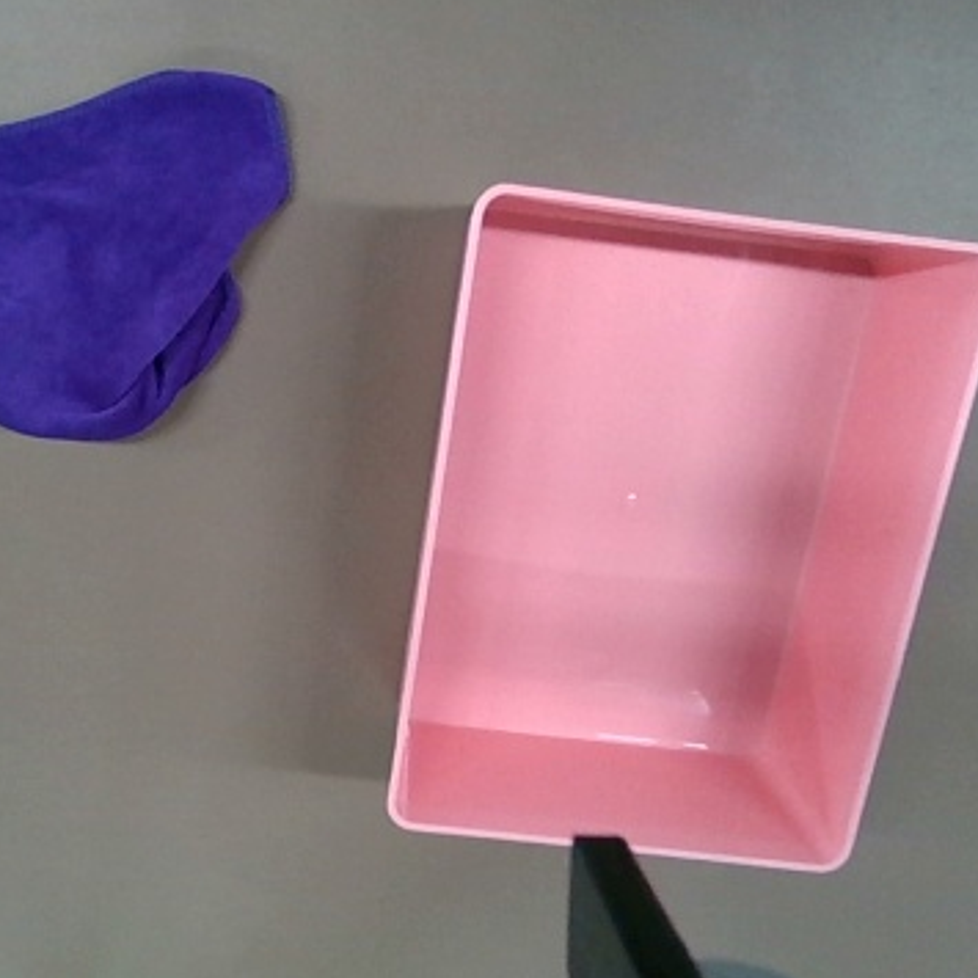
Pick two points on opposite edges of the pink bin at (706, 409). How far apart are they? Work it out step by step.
Actual size ~ 24.9 cm
Edges: (432, 500), (923, 567)
Size in the image = sqrt((923 - 432)**2 + (567 - 500)**2) = 496 px
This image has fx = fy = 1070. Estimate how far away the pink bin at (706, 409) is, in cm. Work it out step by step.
Distance from the camera = focal length * actual size / size in the image = 1070 * 24.9 / 496 = 53.7 cm
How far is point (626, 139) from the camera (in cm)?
55.4
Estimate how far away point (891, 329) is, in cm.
55.0
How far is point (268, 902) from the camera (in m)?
0.674
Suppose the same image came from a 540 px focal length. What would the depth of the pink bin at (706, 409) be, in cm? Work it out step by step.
Distance from the camera = focal length * actual size / size in the image = 540 * 24.9 / 496 = 27.1 cm
